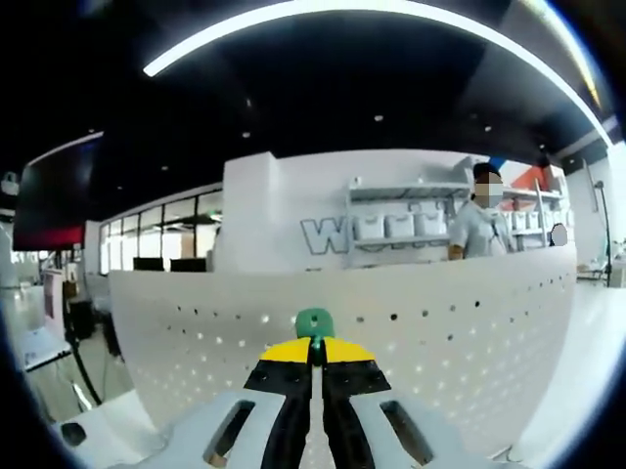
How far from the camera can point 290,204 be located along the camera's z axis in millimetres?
2777

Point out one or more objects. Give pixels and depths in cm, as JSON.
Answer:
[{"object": "green hook", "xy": [315, 322], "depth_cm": 12.6}]

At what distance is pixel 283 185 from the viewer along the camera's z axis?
2818 mm

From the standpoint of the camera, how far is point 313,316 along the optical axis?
129mm

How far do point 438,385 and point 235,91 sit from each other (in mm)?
2406

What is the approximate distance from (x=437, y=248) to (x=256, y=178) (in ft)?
8.393

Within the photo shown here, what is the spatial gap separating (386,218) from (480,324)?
6.508 feet

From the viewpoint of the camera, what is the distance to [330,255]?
8.615 ft

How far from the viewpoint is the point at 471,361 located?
128 millimetres

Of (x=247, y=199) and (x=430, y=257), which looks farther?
(x=247, y=199)

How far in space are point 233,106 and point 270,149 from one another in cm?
93.6

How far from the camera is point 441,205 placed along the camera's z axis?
2453 mm

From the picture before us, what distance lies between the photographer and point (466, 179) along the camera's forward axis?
79.49 inches

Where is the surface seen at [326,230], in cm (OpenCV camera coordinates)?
(12.1, -15.2, 267.6)

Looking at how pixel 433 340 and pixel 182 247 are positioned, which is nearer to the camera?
pixel 433 340

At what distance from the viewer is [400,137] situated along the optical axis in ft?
7.757

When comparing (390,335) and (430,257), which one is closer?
(390,335)

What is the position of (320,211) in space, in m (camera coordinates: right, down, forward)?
(0.046, -0.398, 2.708)
